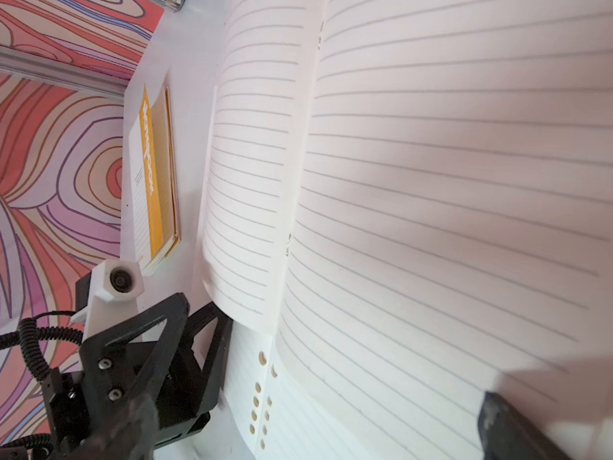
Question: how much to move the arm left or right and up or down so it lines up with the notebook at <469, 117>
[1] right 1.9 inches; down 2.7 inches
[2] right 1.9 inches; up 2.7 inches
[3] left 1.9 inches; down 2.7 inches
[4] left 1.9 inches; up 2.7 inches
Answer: 2

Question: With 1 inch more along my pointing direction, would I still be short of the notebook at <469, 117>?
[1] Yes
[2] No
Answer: 1

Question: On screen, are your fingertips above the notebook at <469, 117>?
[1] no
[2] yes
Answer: 1

